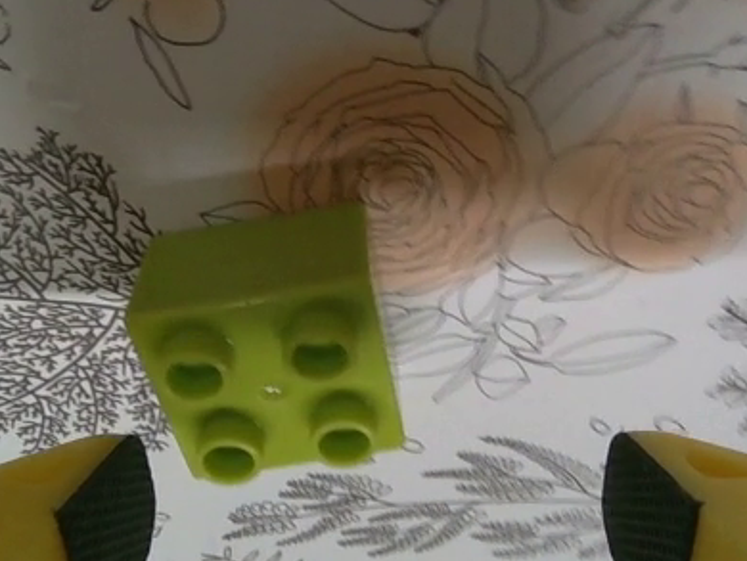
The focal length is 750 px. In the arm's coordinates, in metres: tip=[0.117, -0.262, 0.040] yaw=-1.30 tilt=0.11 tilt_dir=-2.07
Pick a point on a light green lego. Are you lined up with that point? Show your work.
Light green lego: pixel (271, 337)
Where the gripper would land: (371, 420)
Offset right in the picture ≈ -0.013 m
Offset up in the picture ≈ 0.014 m
Picture right, in the arm's axes = (cos(yaw), sin(yaw)) = (cos(-1.30), sin(-1.30)) = (0.267, -0.964)
Picture up, in the arm's axes = (-sin(yaw), cos(yaw)) = (0.964, 0.267)
Move = offset right × picture right + offset up × picture up = -0.013 × (0.267, -0.964) + 0.014 × (0.964, 0.267) = (0.010, 0.016) m
Target = tip + move = (0.117, -0.262) + (0.010, 0.016) = (0.127, -0.246) m
Distance to move = √(0.010² + 0.016²) = 0.019 m
Lined up (within 0.02 m)? 0.019 < 0.02, so yes
